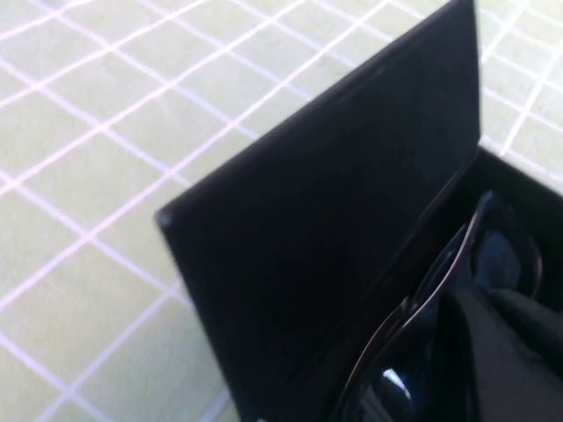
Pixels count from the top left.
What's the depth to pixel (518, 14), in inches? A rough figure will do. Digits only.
16
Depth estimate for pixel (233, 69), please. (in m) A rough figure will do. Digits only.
0.29
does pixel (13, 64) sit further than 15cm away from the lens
yep
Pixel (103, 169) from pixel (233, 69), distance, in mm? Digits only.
100
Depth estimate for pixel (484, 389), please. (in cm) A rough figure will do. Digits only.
7
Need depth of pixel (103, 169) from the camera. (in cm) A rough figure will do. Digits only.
23
